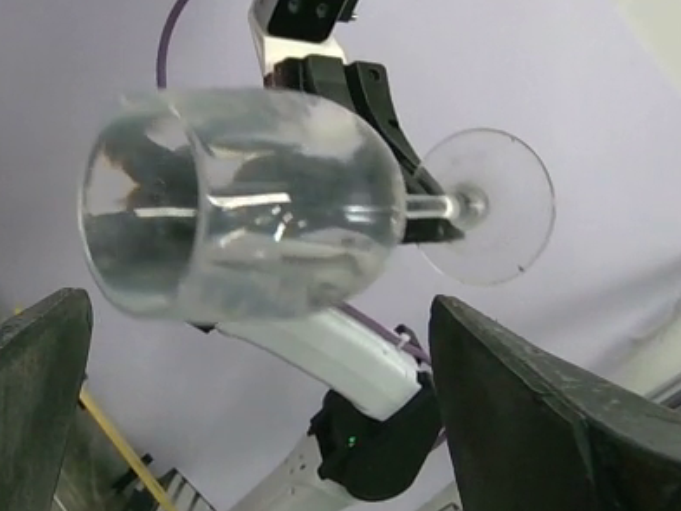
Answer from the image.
Question: Compute the depth of the point at (x=612, y=30) in camera coordinates. Tell me briefly.
Answer: It's roughly 86.2 centimeters from the lens.

Question: Compute the depth of the point at (x=574, y=177) in camera coordinates. Tell me briefly.
Answer: It's roughly 90.8 centimeters from the lens.

Question: Compute the depth of the point at (x=430, y=385) in camera coordinates. Tell me briefly.
Answer: It's roughly 55.0 centimeters from the lens.

Question: Compute the depth of the point at (x=586, y=293) in camera coordinates. Tell me briefly.
Answer: It's roughly 95.7 centimeters from the lens.

Question: Compute the depth of the point at (x=376, y=295) in camera coordinates. Tell me briefly.
Answer: It's roughly 92.2 centimeters from the lens.

Question: Compute the depth of the point at (x=387, y=120) in camera coordinates. Tell me briefly.
Answer: It's roughly 35.5 centimeters from the lens.

Question: What is the depth value of the point at (x=434, y=485)? Tell me briefly.
Answer: It's 98.2 centimeters away.

